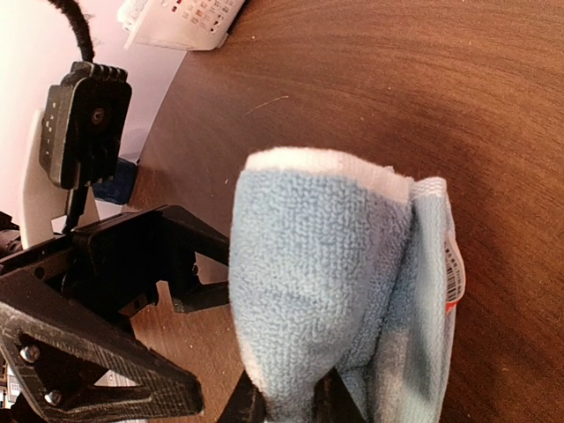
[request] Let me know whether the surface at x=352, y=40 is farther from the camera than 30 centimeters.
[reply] No
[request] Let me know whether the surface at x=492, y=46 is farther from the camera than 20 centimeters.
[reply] No
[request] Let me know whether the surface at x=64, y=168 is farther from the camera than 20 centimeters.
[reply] No
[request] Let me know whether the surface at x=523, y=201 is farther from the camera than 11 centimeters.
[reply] No
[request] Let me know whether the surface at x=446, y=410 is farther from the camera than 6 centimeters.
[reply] Yes
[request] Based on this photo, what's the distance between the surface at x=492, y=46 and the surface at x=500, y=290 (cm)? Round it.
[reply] The distance from the surface at x=492, y=46 to the surface at x=500, y=290 is 9 centimeters.
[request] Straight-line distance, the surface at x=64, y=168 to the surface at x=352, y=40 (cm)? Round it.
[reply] Measured in 3D, the distance from the surface at x=64, y=168 to the surface at x=352, y=40 is 16 centimeters.
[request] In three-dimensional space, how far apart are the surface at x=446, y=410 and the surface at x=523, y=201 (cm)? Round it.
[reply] In the real scene, the surface at x=446, y=410 and the surface at x=523, y=201 are separated by 7 centimeters, point to point.
